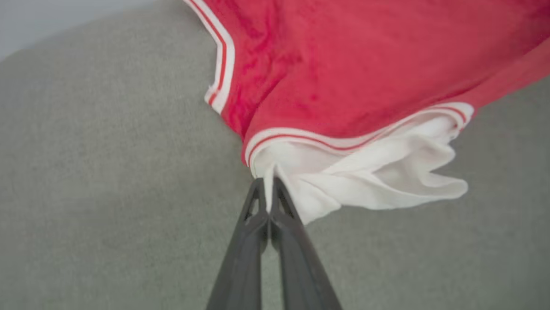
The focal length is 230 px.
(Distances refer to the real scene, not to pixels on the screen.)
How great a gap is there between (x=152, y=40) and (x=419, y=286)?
1.208 ft

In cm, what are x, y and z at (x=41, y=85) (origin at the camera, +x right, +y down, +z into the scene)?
(-27.1, -8.0, 24.2)

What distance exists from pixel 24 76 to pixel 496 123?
0.537 meters

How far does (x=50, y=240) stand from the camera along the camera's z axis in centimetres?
18.8

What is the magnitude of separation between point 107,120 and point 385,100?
271 millimetres

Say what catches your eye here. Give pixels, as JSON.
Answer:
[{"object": "white sleeve", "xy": [391, 174]}]

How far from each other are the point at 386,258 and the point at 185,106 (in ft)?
0.758

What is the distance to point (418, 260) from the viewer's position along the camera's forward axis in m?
0.190

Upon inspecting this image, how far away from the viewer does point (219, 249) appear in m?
0.186

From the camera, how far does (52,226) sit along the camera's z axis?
0.192m

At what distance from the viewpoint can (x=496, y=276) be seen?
193 mm

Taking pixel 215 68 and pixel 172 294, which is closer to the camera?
pixel 172 294

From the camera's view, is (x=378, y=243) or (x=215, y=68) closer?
(x=378, y=243)

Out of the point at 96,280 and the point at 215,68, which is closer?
the point at 96,280

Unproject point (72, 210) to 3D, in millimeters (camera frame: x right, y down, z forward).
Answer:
(-183, 51, 195)

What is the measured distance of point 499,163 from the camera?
21.8cm

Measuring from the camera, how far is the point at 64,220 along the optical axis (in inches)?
7.60

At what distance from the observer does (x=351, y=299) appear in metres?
0.181
